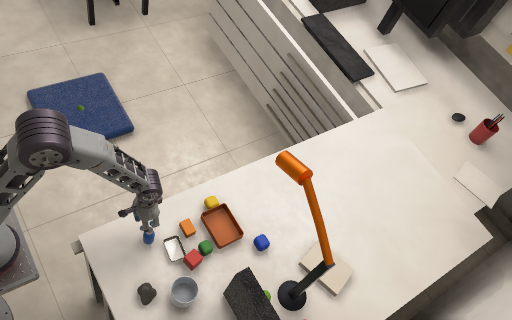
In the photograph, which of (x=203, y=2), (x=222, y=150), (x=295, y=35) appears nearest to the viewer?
(x=295, y=35)

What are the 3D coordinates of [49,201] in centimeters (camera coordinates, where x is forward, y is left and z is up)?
(230.5, 110.2, -22.1)

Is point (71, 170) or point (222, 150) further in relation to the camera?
point (222, 150)

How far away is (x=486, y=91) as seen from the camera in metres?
2.535

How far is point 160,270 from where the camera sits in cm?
151.5

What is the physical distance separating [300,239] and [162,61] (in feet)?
6.091

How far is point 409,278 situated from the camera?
1742 mm

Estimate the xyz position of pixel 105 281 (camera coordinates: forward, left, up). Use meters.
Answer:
(1.451, 0.505, -0.408)

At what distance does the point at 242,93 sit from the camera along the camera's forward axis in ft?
10.030

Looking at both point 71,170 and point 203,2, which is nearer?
point 71,170

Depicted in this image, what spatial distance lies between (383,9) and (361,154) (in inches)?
47.16

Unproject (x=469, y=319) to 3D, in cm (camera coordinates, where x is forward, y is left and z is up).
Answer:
(154.0, -76.1, -56.8)

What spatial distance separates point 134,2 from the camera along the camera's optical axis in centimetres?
328.3

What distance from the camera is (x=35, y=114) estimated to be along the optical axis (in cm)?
91.9

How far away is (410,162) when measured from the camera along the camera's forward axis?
82.01 inches

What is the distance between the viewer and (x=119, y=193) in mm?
2427

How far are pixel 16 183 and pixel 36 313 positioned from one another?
1.287m

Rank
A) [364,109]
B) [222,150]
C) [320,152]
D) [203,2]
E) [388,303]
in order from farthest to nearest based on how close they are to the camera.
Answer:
1. [203,2]
2. [222,150]
3. [364,109]
4. [320,152]
5. [388,303]

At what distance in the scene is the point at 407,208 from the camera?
1929 mm

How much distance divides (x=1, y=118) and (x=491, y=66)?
9.732 feet

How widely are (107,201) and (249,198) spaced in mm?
1013

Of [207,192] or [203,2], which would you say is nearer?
[207,192]

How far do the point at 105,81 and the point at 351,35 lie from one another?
154.5cm
